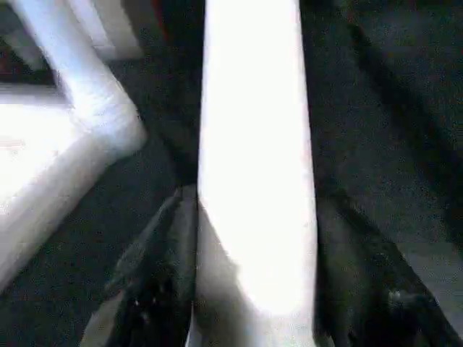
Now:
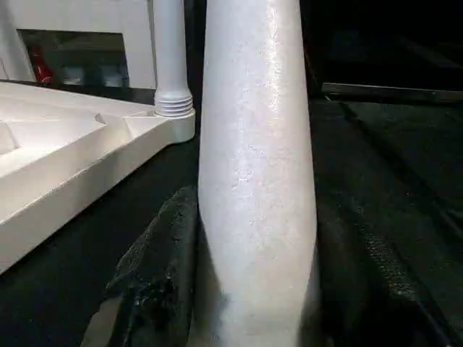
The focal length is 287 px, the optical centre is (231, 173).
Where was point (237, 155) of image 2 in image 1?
moved
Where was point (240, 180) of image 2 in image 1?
moved
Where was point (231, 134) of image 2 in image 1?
moved
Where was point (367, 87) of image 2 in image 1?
out of view
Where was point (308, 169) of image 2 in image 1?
moved
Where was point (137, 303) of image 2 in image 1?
on the gripper
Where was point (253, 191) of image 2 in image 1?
moved
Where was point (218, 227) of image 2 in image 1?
moved
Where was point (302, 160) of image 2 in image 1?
moved
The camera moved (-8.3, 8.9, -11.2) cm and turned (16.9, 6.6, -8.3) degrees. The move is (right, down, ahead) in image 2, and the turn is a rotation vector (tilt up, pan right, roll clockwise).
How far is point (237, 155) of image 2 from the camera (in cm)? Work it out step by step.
Match in image 1: it moved, so can't triangulate
Depth: about 9.3 cm
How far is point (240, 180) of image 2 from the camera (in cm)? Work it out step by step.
Match in image 1: it moved, so can't triangulate
Depth: about 9.1 cm
